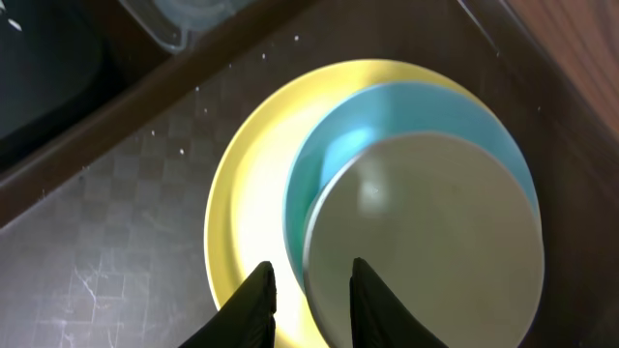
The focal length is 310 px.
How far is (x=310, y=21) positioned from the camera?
0.191m

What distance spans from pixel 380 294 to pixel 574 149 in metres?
0.226

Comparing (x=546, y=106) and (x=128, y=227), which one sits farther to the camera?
(x=546, y=106)

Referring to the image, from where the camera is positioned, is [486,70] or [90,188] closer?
[90,188]

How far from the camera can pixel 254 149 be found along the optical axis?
0.566 ft

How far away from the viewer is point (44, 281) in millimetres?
157

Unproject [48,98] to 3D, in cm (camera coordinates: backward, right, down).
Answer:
(-16.1, -13.4, -3.9)

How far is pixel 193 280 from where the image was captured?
0.168 m

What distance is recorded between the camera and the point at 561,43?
22.6 centimetres

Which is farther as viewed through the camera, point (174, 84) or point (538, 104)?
point (538, 104)

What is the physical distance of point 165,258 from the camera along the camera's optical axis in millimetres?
166

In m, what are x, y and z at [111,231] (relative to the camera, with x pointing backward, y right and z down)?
(-0.164, -0.102, 0.031)

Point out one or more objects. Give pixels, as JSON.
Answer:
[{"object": "white bowl", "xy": [426, 242]}]

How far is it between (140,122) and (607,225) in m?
0.306

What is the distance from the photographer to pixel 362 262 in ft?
0.292

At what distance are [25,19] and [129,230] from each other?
0.123 m

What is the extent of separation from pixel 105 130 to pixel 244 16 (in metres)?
0.097

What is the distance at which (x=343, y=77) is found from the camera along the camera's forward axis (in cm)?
18.0
